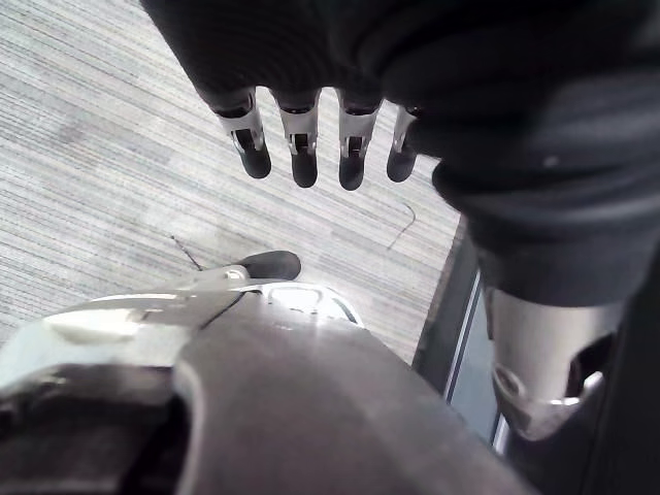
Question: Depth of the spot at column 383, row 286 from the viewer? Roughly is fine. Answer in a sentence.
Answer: The spot at column 383, row 286 sits 628 mm from the camera.

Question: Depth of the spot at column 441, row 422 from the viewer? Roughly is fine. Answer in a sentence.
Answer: The spot at column 441, row 422 sits 80 mm from the camera.

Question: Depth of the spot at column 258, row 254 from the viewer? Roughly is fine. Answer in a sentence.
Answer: The spot at column 258, row 254 sits 569 mm from the camera.

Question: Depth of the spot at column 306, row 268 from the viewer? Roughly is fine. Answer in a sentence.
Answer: The spot at column 306, row 268 sits 591 mm from the camera.

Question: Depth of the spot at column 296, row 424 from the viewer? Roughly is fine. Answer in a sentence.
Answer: The spot at column 296, row 424 sits 71 mm from the camera.

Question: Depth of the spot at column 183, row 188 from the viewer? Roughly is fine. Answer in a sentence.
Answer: The spot at column 183, row 188 sits 543 mm from the camera.

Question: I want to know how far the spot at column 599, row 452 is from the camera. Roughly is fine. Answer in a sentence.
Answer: From the lens, the spot at column 599, row 452 is about 549 mm away.

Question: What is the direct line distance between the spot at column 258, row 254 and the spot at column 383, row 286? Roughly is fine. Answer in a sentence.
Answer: distance from the spot at column 258, row 254 to the spot at column 383, row 286 is roughly 250 mm

